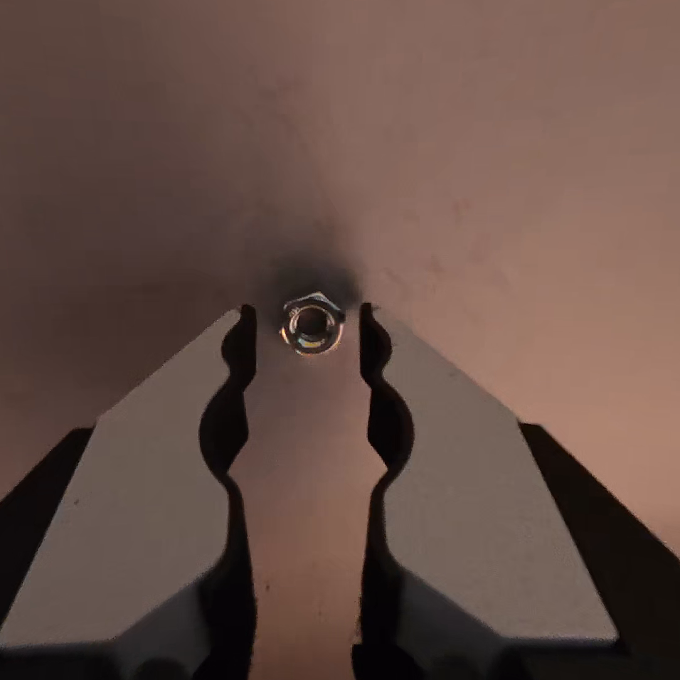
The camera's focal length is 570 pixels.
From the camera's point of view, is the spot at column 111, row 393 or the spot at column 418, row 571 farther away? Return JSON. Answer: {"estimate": "spot at column 111, row 393"}
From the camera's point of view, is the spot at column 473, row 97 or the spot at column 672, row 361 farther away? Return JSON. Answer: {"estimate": "spot at column 672, row 361"}
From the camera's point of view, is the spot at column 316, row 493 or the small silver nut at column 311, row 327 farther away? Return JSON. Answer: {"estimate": "spot at column 316, row 493"}
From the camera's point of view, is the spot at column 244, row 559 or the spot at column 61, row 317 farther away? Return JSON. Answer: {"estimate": "spot at column 61, row 317"}
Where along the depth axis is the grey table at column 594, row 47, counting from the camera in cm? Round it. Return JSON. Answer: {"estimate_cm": 14}
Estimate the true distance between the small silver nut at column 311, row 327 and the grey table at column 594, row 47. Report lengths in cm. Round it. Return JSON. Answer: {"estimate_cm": 10}
